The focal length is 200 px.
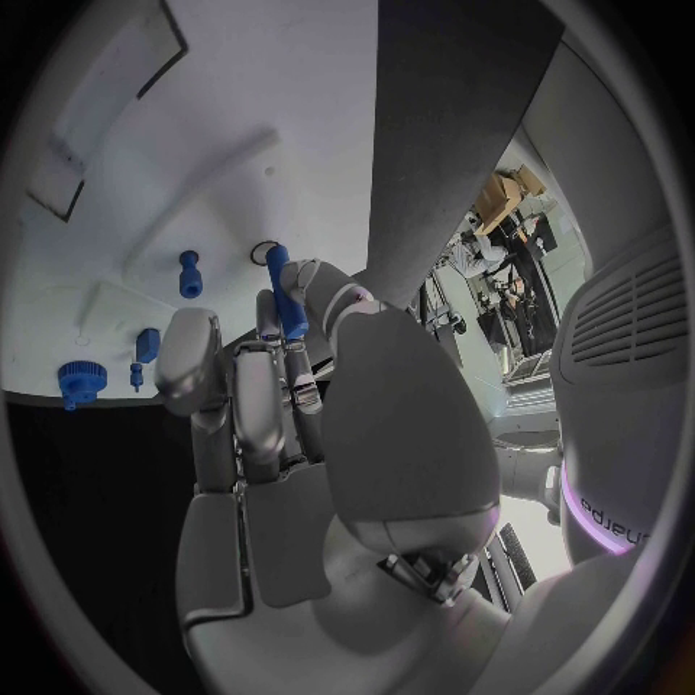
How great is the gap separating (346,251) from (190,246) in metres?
0.132

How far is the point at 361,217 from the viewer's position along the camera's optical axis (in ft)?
0.474

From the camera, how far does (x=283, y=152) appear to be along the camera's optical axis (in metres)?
0.073

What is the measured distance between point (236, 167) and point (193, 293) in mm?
58

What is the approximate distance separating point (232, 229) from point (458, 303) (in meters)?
3.276

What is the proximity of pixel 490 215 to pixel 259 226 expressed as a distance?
2088mm

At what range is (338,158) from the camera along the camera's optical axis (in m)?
0.090

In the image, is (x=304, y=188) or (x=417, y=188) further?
(x=417, y=188)

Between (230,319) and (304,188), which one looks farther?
(230,319)

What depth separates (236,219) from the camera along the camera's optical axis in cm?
8.8

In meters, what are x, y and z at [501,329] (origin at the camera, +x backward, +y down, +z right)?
(-2.165, -0.204, 2.182)

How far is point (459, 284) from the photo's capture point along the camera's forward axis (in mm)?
2719

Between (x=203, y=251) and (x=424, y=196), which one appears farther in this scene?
(x=424, y=196)

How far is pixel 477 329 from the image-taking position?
2.649 meters

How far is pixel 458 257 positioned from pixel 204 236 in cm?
260.3

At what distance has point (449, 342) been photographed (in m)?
1.452

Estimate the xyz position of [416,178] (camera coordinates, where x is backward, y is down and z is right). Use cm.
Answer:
(-12.9, -11.0, 5.9)

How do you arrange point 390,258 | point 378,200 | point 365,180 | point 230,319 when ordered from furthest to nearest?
point 390,258 > point 230,319 > point 378,200 > point 365,180

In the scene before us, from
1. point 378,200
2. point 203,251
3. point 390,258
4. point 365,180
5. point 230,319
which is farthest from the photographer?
point 390,258

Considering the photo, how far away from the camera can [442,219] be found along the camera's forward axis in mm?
197

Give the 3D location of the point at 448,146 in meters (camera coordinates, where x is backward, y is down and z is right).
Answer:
(-0.105, -0.123, 0.079)

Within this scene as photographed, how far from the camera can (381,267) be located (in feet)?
0.825

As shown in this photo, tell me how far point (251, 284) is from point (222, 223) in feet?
0.203
